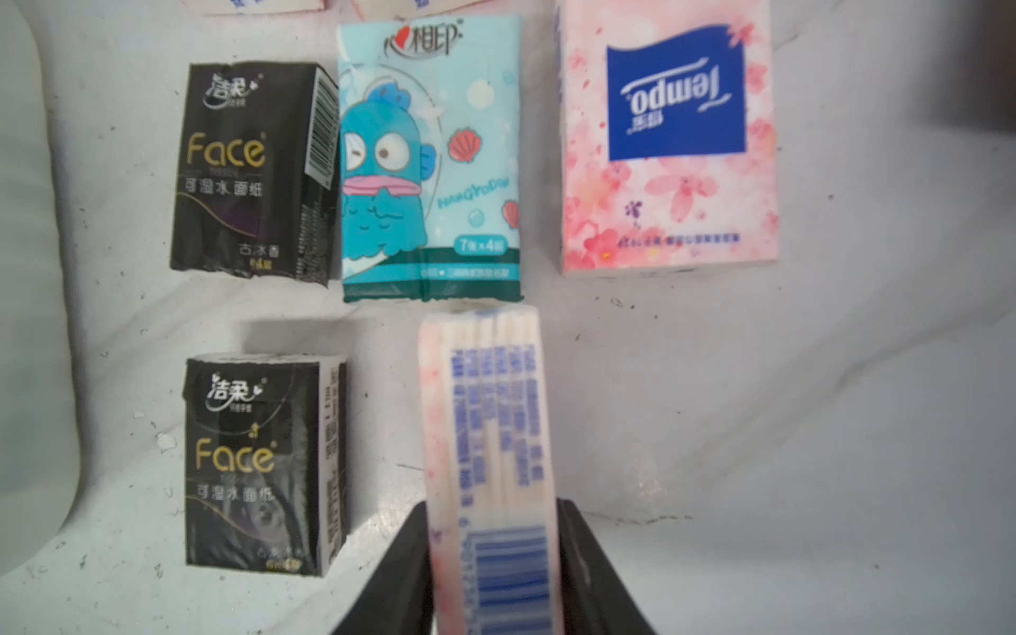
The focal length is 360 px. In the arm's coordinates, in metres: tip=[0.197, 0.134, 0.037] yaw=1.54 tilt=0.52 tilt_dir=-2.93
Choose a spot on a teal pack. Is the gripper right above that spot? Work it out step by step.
Teal pack: at (434, 165)
Where the gripper would land: (498, 520)
Gap right in the picture ≈ -0.017 m
Gap up in the picture ≈ 0.089 m
Picture right, in the arm's axes = (cos(yaw), sin(yaw)) = (cos(1.54), sin(1.54)) = (0.031, 1.000)
Picture up, in the arm's axes = (-sin(yaw), cos(yaw)) = (-1.000, 0.031)
Move = gap right × picture right + gap up × picture up = -0.017 × (0.031, 1.000) + 0.089 × (-1.000, 0.031) = (-0.090, -0.014) m
Goal = tip + move = (0.197, 0.134) + (-0.090, -0.014) = (0.107, 0.120) m
Length of the move = √((-0.090)² + (-0.014)²) = 0.091 m
Lined up (within 0.02 m)? 0.091 ≥ 0.02, so no
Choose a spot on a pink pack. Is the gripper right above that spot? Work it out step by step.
Pink pack: at (484, 411)
Where the gripper would land: (498, 520)
Gap right in the picture ≈ 0.001 m
Gap up in the picture ≈ 0.033 m
Picture right, in the arm's axes = (cos(yaw), sin(yaw)) = (cos(1.54), sin(1.54)) = (0.031, 1.000)
Picture up, in the arm's axes = (-sin(yaw), cos(yaw)) = (-1.000, 0.031)
Move = gap right × picture right + gap up × picture up = 0.001 × (0.031, 1.000) + 0.033 × (-1.000, 0.031) = (-0.033, 0.002) m
Goal = tip + move = (0.197, 0.134) + (-0.033, 0.002) = (0.164, 0.136) m
Length of the move = √((-0.033)² + 0.002²) = 0.033 m
Lined up (within 0.02 m)? 0.033 ≥ 0.02, so no
